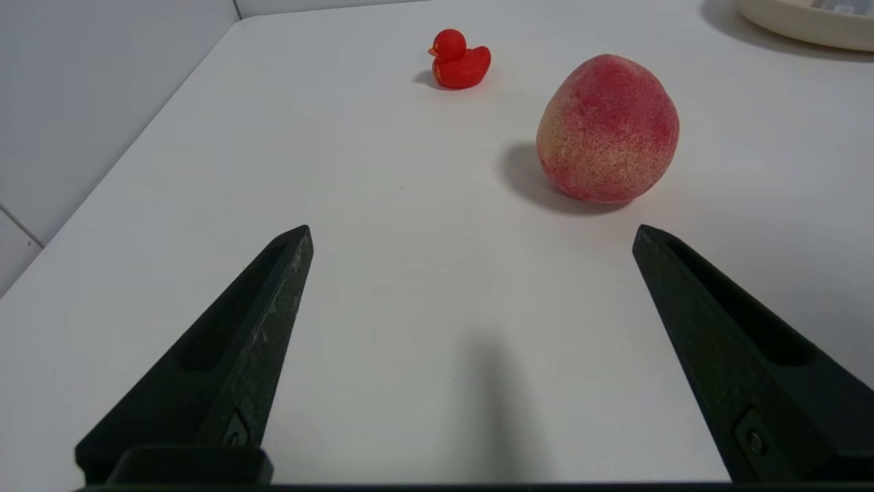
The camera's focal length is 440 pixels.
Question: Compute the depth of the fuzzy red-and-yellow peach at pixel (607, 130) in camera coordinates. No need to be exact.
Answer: 22 centimeters

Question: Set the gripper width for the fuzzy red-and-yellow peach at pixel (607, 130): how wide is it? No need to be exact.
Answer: 7 centimeters

